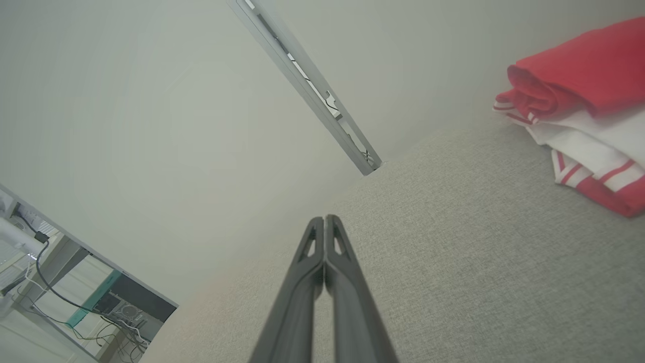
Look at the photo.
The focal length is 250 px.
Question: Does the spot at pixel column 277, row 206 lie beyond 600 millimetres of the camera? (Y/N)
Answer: Y.

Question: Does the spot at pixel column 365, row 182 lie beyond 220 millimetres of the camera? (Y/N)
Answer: Y.

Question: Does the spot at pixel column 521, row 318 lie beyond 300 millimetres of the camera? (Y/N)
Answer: N.

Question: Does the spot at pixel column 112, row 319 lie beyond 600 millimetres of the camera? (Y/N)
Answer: Y.

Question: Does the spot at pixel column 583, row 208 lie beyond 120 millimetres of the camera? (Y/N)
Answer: Y.

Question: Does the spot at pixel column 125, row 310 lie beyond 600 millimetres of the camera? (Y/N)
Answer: Y.

